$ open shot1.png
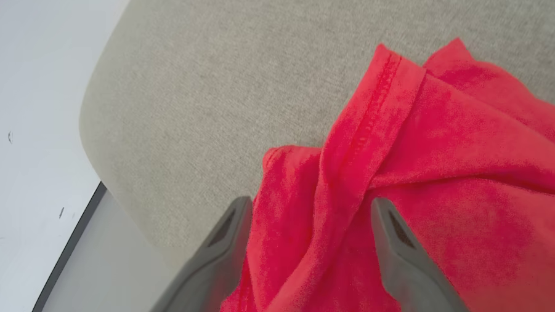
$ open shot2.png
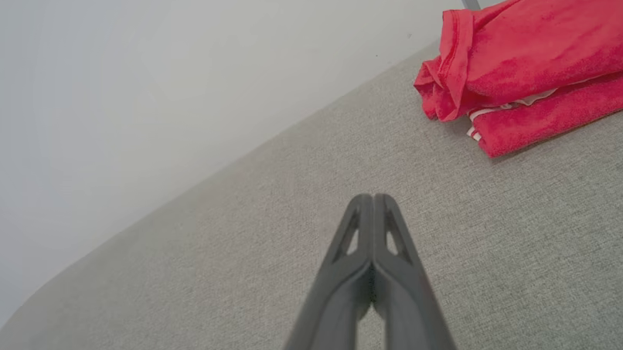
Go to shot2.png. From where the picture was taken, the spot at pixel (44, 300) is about 0.625 m away.
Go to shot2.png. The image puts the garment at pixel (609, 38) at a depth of 0.202 m.
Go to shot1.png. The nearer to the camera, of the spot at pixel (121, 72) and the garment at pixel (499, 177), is the garment at pixel (499, 177).
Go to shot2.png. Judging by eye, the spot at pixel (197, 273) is 0.356 m from the camera.
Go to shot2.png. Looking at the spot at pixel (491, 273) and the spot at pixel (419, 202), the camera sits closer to the spot at pixel (491, 273).
